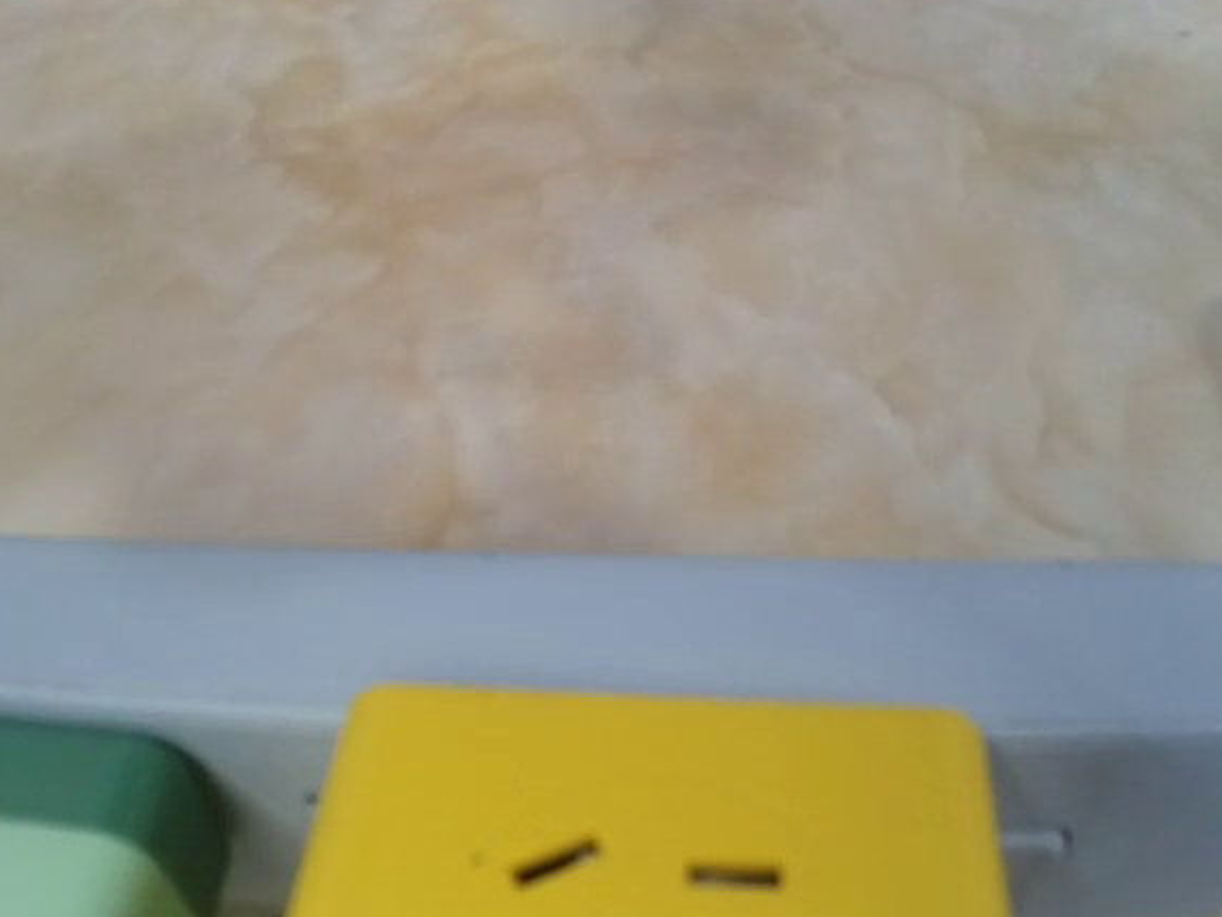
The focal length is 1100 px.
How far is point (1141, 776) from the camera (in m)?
0.104
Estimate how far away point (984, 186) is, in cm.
21.6
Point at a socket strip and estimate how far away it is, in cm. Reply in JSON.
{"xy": [569, 618], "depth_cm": 11.2}
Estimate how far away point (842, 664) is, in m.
0.107
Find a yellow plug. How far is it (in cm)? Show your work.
Position in the image: (644, 853)
Endpoints: (308, 844), (999, 844)
Size in pixels = 999 - 308 = 691 px
True size: about 5.7 cm
Distance from the camera = focal length * true size / size in pixels = 1100 * 5.7 / 691 = 9.1 cm
